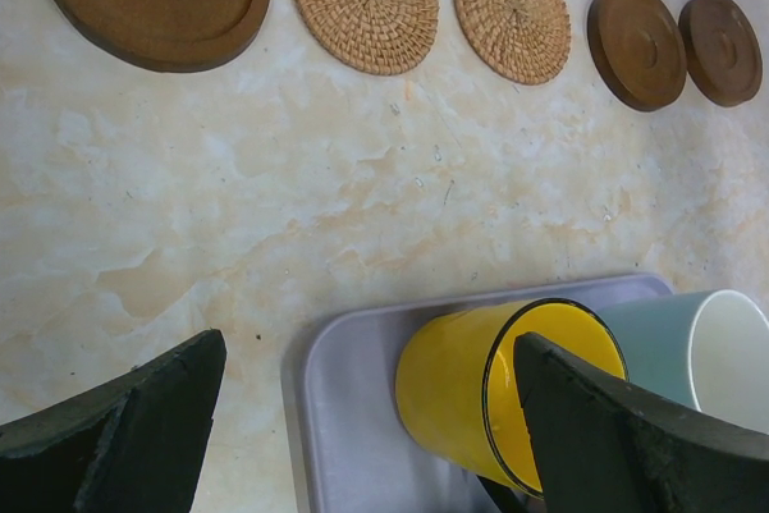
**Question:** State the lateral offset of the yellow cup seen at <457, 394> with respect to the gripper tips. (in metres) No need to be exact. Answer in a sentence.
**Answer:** Laterally, the yellow cup seen at <457, 394> lies away from the gripper tips by 0.04 metres to the right.

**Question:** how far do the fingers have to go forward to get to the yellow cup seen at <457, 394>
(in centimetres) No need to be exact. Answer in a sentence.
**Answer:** The forward distance from the fingertips along the gripper's axis to the yellow cup seen at <457, 394> is 2 centimetres.

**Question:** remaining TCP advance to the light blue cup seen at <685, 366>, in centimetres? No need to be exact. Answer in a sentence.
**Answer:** The along-axis distance from the fingertips to the light blue cup seen at <685, 366> works out to 4 centimetres.

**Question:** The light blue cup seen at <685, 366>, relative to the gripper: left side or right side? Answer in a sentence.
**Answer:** Horizontally, the light blue cup seen at <685, 366> is offset from the gripper to the right.

